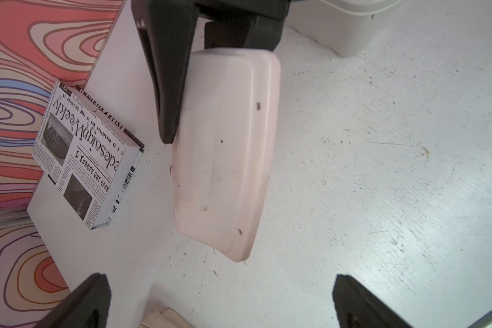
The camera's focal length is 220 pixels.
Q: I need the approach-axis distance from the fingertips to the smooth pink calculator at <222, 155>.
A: 4.7 centimetres.
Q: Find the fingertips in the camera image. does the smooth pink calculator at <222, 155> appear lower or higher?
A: Higher.
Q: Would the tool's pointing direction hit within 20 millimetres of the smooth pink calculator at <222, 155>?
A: No.
